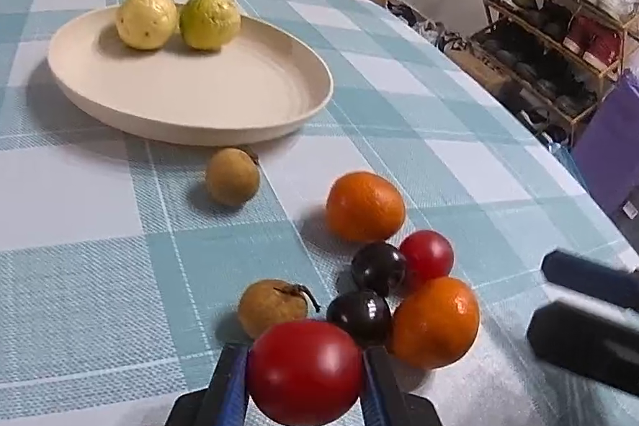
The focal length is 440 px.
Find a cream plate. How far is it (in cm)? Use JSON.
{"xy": [246, 91], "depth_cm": 30.6}
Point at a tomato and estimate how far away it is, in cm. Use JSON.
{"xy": [306, 368], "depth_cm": 10.9}
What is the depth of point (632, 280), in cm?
15.9
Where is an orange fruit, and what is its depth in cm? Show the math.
Location: (438, 319)
Edges: (401, 359), (470, 290)
Size in pixels = sqrt((470 - 401)^2 + (359 - 290)^2) = 98 px
Physical size ≈ 4.1 cm
Distance from the camera = focal length * physical size / size in pixels = 440 * 4.1 / 98 = 18.4 cm
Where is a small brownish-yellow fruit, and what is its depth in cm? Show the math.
Location: (234, 173)
Edges: (232, 148), (232, 206)
Size in pixels = 206 - 148 = 58 px
Physical size ≈ 2.9 cm
Distance from the camera = focal length * physical size / size in pixels = 440 * 2.9 / 58 = 22.0 cm
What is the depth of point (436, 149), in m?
0.346
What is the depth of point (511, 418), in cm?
18.9
